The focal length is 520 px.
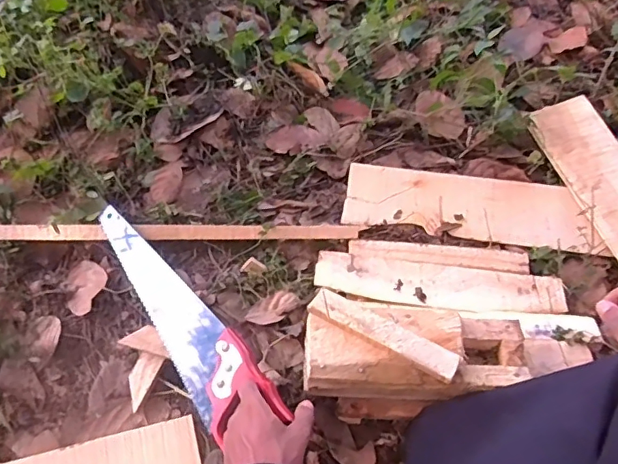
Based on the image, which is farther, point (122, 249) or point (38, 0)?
point (38, 0)

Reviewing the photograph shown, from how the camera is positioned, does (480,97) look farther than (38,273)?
Yes

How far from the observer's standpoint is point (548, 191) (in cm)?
82.4

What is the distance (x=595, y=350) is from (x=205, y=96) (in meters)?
0.71

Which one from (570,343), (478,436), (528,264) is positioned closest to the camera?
(478,436)

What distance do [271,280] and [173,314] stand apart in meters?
0.15

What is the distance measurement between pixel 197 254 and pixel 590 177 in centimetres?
62.3

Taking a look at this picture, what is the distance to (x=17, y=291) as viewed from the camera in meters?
0.72

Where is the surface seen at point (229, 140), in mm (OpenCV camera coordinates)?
(-133, -154, 881)

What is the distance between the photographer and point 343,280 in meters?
0.74

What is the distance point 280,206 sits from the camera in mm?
813

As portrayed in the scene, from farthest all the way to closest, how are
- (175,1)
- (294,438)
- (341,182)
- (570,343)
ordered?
1. (175,1)
2. (341,182)
3. (570,343)
4. (294,438)

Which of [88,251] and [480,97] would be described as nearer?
[88,251]

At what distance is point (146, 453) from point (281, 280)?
27.7 centimetres

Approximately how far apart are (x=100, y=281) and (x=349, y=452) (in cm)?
40.7

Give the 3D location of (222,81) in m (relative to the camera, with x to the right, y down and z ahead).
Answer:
(-0.156, -0.272, 0.943)

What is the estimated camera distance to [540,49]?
103.1 cm

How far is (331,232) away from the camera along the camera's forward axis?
2.553 feet

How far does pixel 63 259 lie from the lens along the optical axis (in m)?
0.76

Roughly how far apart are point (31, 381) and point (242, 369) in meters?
0.30

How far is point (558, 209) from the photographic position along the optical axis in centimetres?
80.7

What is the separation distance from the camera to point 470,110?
89.8cm

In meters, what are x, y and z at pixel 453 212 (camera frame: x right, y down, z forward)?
(0.225, -0.031, 0.816)
